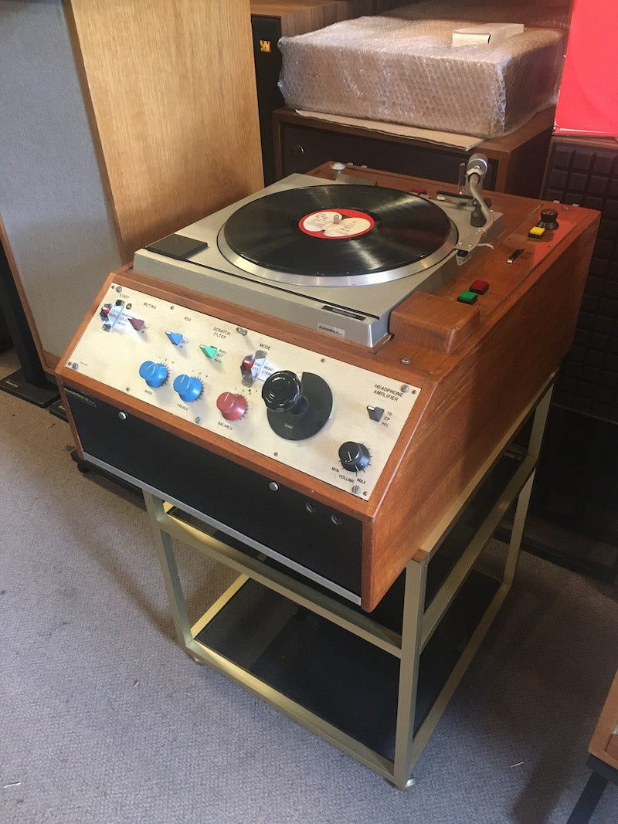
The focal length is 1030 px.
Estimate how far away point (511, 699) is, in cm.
174.4
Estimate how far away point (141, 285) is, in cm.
140.2
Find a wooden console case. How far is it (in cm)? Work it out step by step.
Position in the image: (429, 358)
Opposite edges: (78, 441), (585, 276)
Size in the image = sqrt((585 - 78)^2 + (441 - 276)^2) = 533 px
Physical size ≈ 67.6 cm
Depth = focal length * physical size / size in the image = 1030 * 67.6 / 533 = 130.6 cm
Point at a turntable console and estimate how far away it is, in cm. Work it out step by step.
Position in the image: (330, 364)
Opposite edges: (78, 445), (585, 272)
Size in the image = sqrt((585 - 78)^2 + (445 - 272)^2) = 536 px
Physical size ≈ 69.1 cm
Depth = focal length * physical size / size in the image = 1030 * 69.1 / 536 = 132.8 cm
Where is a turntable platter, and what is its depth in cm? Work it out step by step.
Position in the image: (337, 235)
Opposite edges: (219, 237), (456, 232)
Size in the image = sqrt((456 - 219)^2 + (237 - 232)^2) = 237 px
Physical size ≈ 32.1 cm
Depth = focal length * physical size / size in the image = 1030 * 32.1 / 237 = 139.5 cm
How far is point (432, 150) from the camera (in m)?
1.838
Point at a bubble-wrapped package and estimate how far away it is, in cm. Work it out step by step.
Position in the image: (422, 75)
Opposite edges: (282, 68), (558, 80)
Size in the image = sqrt((558 - 282)^2 + (80 - 68)^2) = 276 px
Physical size ≈ 49.8 cm
Depth = focal length * physical size / size in the image = 1030 * 49.8 / 276 = 185.8 cm
